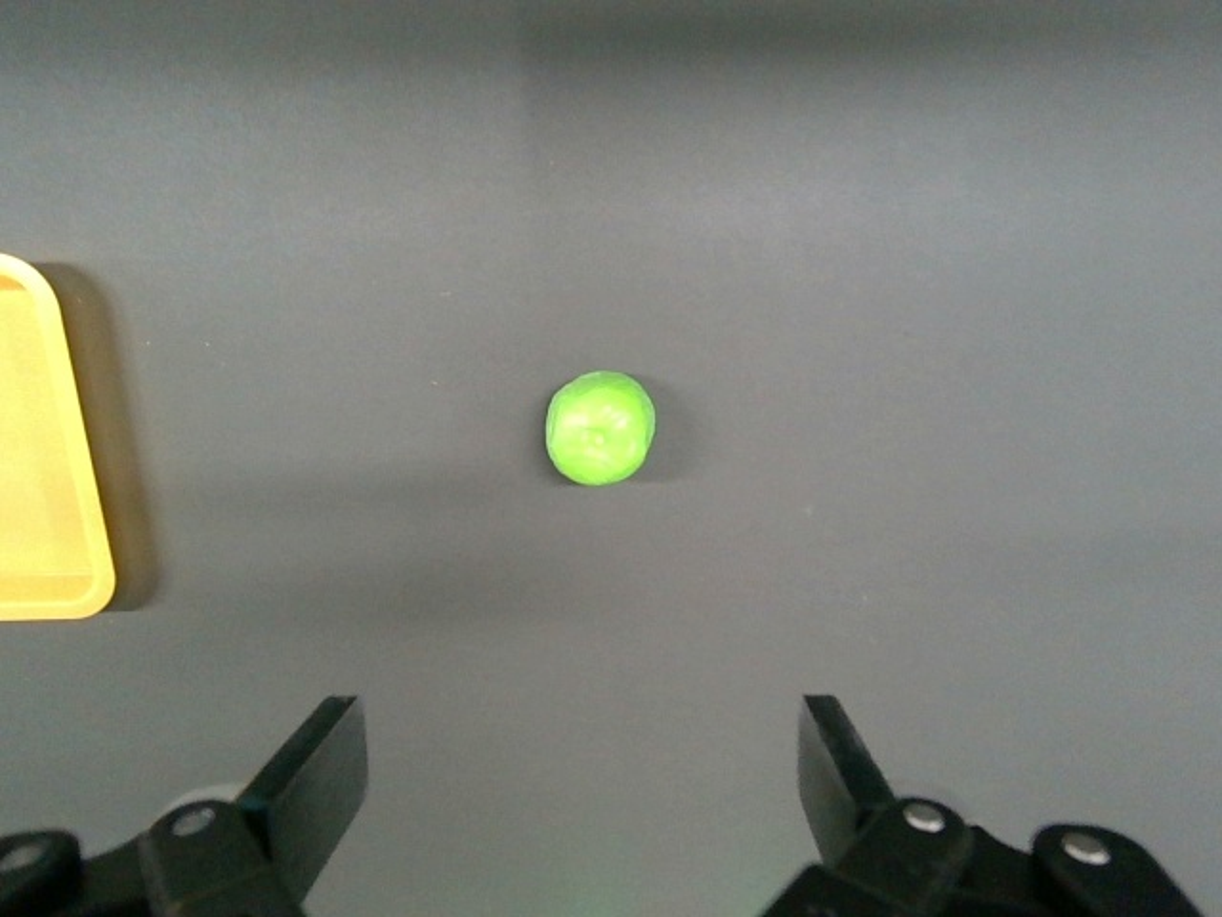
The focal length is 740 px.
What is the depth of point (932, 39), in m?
0.477
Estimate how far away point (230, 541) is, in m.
0.556
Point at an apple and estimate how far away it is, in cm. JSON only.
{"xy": [602, 430], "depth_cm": 47.2}
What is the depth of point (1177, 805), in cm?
61.1
